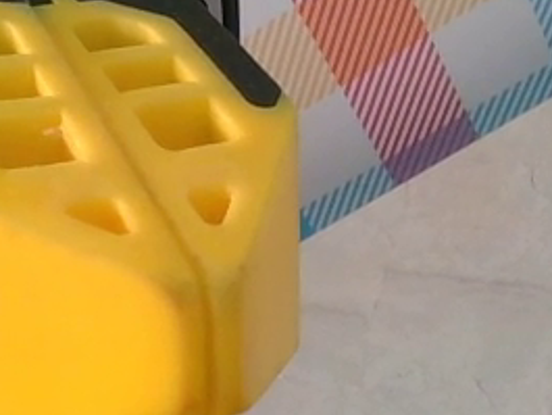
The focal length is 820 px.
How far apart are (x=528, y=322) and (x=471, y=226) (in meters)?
0.110

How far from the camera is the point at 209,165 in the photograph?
8.9cm

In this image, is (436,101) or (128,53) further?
(436,101)

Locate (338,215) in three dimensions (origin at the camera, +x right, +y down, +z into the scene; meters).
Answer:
(0.057, 0.007, 0.798)

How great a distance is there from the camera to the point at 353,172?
0.778 metres

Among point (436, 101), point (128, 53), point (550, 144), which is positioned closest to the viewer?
point (128, 53)

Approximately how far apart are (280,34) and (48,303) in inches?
25.37

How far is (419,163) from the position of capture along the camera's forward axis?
0.790m

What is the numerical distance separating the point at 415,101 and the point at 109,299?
70.5cm

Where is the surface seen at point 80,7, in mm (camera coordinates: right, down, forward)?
(-28, -29, 115)

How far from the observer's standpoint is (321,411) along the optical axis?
0.556m

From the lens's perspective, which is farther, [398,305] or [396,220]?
[396,220]

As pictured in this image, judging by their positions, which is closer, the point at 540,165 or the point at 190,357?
the point at 190,357

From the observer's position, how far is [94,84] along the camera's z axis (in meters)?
0.099

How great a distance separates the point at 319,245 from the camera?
2.311ft

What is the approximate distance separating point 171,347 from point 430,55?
0.696 metres

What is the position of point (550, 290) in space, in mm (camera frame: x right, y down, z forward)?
(170, 52, 547)

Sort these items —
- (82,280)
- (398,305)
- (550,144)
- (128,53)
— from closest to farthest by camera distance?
(82,280) → (128,53) → (398,305) → (550,144)

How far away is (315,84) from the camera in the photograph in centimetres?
73.1

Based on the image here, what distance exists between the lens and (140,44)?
113mm

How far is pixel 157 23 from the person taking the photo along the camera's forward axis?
0.114m

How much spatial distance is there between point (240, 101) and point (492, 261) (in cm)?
51.6
